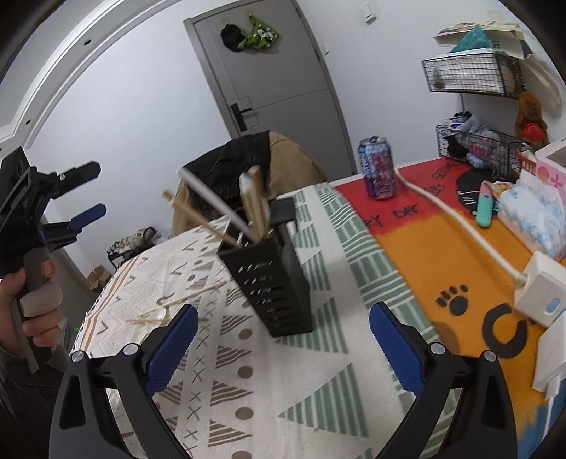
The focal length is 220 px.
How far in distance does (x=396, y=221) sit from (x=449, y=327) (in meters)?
0.204

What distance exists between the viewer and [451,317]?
0.165 meters

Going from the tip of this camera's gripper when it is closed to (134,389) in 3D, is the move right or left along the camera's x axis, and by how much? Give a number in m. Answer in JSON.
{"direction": "left", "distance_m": 0.048}

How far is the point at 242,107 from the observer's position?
1390 millimetres

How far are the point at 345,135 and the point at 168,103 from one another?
145.9 cm

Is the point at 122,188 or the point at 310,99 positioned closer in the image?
the point at 310,99

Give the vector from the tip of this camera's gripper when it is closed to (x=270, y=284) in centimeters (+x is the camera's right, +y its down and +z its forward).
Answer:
(-1.1, -0.2, 4.5)

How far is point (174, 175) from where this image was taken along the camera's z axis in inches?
63.04

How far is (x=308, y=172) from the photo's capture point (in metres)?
0.587

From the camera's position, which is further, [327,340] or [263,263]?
[327,340]

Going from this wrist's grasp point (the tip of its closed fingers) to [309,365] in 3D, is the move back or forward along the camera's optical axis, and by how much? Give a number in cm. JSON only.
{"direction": "forward", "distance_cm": 5.4}

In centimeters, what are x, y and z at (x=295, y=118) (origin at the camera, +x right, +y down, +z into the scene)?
(9.4, -95.3, 148.0)

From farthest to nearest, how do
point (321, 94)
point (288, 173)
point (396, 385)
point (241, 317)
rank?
1. point (321, 94)
2. point (288, 173)
3. point (241, 317)
4. point (396, 385)

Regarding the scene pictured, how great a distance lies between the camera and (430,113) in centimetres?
57.5

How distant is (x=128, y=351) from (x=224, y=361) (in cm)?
17.6

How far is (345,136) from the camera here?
1589 mm

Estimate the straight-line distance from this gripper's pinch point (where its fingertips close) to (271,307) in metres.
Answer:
0.067

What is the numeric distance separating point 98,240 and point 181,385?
2538 millimetres

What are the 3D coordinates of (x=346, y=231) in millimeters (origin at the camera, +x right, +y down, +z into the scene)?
(96, -16, 316)

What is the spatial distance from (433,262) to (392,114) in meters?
0.964

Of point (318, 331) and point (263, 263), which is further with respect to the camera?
point (318, 331)

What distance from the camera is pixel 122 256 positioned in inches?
68.03

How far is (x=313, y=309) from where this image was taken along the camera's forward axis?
0.238m

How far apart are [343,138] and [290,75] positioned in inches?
26.55

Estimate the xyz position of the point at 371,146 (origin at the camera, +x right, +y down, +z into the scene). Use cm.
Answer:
(15.4, -16.8, 33.2)

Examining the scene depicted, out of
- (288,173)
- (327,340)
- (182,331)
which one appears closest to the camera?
(182,331)

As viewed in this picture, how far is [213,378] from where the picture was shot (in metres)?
0.195
